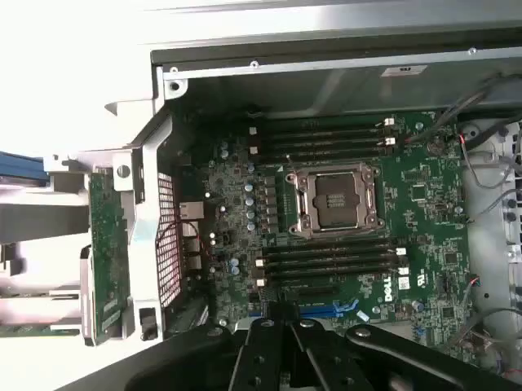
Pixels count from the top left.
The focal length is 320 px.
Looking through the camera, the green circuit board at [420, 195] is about 34.9 centimetres away.
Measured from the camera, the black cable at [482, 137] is 36.3 centimetres away.
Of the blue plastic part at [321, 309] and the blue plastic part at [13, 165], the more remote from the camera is the blue plastic part at [321, 309].
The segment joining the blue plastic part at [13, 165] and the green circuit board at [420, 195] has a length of 39.5 centimetres.
